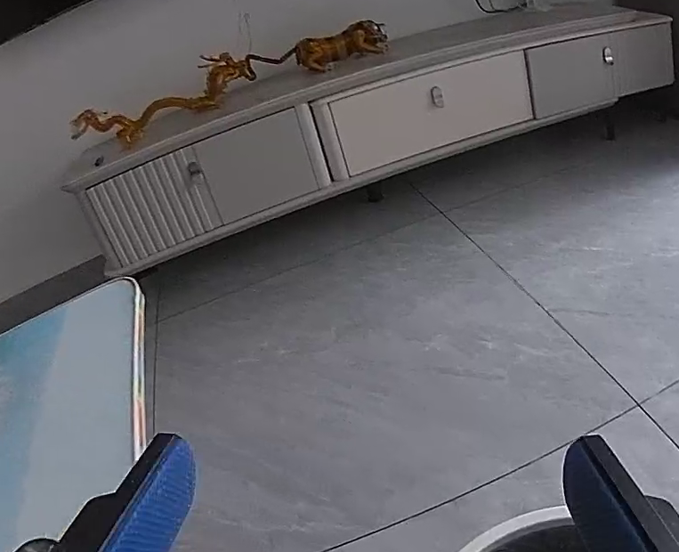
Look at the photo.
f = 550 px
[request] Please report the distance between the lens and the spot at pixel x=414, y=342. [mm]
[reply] 1045 mm
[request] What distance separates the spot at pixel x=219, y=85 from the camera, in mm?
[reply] 1391 mm
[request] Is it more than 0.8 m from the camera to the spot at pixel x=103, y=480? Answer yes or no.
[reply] No
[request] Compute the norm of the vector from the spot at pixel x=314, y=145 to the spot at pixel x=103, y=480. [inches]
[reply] 45.3 in
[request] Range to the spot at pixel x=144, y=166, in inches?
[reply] 49.9 in
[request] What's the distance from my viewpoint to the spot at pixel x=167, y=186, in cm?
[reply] 130.7 cm
